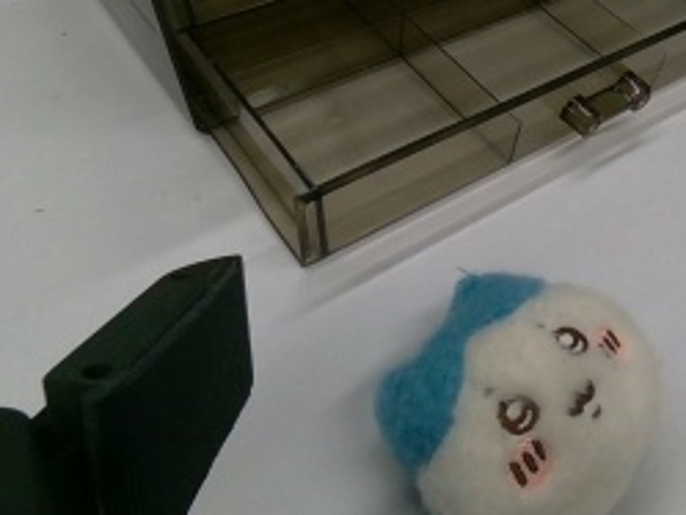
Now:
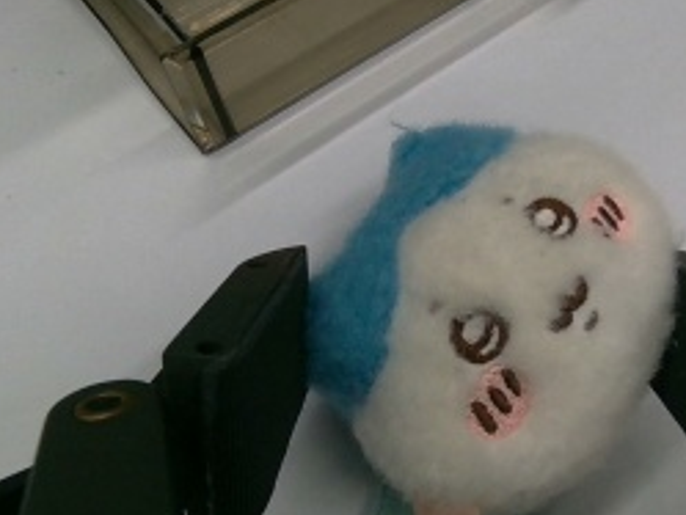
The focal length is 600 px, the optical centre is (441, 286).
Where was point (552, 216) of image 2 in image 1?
[570, 339]
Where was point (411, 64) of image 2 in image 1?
[463, 210]
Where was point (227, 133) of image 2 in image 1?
[322, 252]
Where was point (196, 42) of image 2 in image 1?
[319, 189]
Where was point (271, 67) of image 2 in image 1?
[363, 207]
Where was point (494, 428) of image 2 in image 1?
[525, 482]
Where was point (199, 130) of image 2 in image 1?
[302, 249]
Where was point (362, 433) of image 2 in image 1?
[424, 483]
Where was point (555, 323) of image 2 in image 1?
[571, 410]
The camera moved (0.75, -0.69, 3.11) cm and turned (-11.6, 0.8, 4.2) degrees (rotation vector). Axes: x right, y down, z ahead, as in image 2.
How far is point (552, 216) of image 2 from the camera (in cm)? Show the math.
Match in image 1: (570, 339)
Lens distortion: small
With the camera's turn undone = (570, 339) rotated by (11.6, -0.8, -4.2) degrees = (561, 208)
Parallax in x = 561 - 552 = 9 px, too small to triangulate
Estimated depth ≈ 8.3 cm
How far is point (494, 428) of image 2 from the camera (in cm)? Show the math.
Match in image 1: (525, 482)
Lens distortion: small
With the camera's turn undone = (525, 482) rotated by (11.6, -0.8, -4.2) degrees = (522, 348)
Parallax in y = 348 - 428 = -80 px
Pixels from centre = 348 - 286 = 62 px
Depth = (focal length * move down - pixels from centre * move ahead) / parallax = (600 * (-0.69) - 62 * 3.11) / (-80) = (-414 - 192.82) / (-80) = -606.82 / (-80) = 7.6 cm
